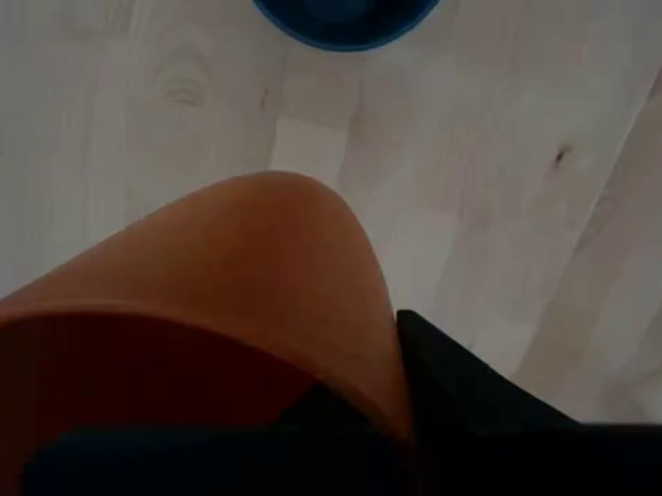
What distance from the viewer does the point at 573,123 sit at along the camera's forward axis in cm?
26.7

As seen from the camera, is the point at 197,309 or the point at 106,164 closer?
the point at 197,309

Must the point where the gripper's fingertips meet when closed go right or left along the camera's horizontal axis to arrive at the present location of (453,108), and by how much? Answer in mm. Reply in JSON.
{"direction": "right", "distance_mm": 58}

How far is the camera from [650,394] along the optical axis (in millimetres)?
355

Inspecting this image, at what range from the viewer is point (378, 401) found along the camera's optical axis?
6.0 centimetres

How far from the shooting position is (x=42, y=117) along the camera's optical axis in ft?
0.86

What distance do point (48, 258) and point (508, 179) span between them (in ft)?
0.99

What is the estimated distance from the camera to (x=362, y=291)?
0.307ft

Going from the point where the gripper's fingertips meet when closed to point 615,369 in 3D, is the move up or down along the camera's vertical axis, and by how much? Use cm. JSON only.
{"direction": "down", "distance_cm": 7.8}

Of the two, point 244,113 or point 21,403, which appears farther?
point 244,113

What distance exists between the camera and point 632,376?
0.35 metres

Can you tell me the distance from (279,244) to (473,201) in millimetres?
223

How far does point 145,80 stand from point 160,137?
0.03m

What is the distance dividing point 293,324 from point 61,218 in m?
0.28

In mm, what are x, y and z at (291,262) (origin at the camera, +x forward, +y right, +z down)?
(84, -7, 3)

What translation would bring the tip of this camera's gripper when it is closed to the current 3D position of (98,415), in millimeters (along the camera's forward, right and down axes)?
(4, -73, 22)

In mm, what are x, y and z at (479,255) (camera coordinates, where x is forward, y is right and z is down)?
(302, 102, 5)

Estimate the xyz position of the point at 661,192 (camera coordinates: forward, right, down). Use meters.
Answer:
(0.286, 0.219, -0.037)

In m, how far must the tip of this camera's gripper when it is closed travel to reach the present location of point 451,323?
0.23

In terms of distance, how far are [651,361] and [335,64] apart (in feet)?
1.09

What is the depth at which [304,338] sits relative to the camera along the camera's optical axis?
0.203 feet

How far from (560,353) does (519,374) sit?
3.5 centimetres

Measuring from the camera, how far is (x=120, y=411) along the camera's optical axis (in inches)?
4.59

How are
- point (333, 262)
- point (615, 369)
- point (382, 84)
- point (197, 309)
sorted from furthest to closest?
point (615, 369) → point (382, 84) → point (333, 262) → point (197, 309)

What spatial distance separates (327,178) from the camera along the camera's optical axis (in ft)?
0.91

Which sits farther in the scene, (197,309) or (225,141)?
(225,141)

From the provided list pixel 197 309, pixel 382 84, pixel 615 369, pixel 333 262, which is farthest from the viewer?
pixel 615 369
